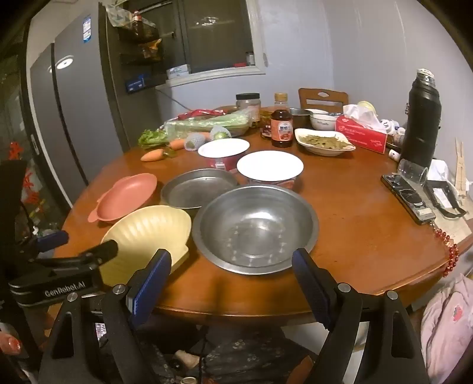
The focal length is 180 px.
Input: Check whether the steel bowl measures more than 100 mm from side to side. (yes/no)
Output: yes
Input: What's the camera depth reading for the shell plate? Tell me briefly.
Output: 252 mm from the camera.
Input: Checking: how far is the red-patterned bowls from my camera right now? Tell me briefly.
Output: 394 mm.
